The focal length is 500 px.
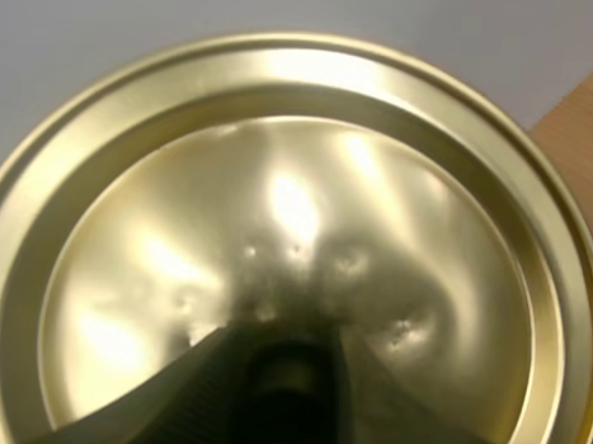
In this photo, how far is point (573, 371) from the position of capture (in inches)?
4.95

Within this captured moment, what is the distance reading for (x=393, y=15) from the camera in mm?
282

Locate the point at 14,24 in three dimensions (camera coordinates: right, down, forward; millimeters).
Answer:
(-98, -69, 184)

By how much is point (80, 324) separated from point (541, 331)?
0.415ft

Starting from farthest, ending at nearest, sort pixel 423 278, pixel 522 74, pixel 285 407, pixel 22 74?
pixel 522 74, pixel 22 74, pixel 423 278, pixel 285 407

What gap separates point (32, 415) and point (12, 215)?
0.054 metres

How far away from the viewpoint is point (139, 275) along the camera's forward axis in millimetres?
138

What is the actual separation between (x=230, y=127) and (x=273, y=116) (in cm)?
1.2

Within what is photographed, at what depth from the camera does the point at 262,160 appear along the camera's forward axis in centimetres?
13.4

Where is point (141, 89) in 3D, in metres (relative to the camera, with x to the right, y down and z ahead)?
(-0.038, -0.033, 0.128)

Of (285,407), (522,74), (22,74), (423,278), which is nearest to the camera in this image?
(285,407)

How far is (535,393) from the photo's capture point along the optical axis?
131 millimetres

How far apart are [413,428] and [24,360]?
11.2 centimetres

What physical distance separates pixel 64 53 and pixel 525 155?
0.172 meters

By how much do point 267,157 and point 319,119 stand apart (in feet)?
0.056

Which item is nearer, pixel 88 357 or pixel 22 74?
pixel 88 357

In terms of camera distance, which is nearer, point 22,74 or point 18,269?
point 18,269

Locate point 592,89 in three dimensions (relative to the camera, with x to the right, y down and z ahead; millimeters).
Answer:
(291, -131, 459)

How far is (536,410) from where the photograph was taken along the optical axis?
131mm

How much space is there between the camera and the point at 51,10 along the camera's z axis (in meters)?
0.187

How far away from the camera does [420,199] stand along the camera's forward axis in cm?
13.1

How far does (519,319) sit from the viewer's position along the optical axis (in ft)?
0.434

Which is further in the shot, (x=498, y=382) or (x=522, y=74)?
(x=522, y=74)
